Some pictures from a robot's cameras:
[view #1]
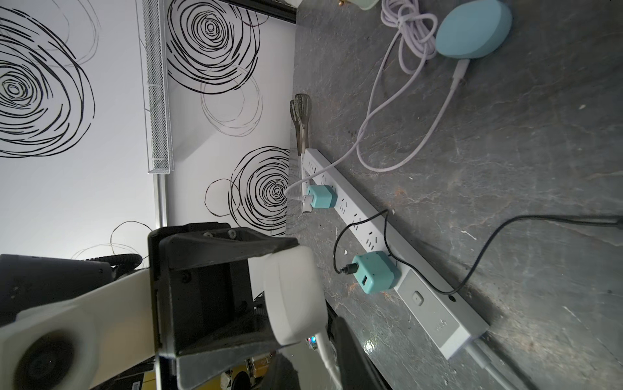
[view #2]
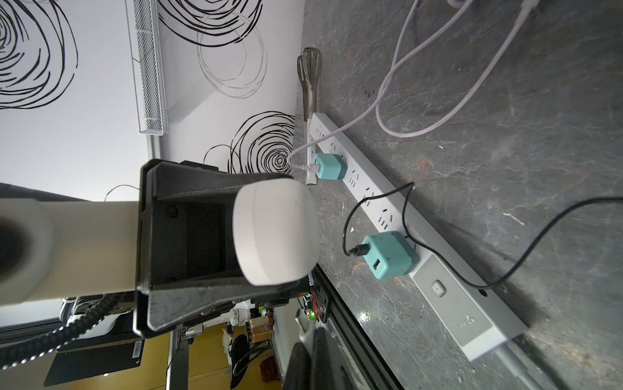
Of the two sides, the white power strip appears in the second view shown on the right.
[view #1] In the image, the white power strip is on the right.
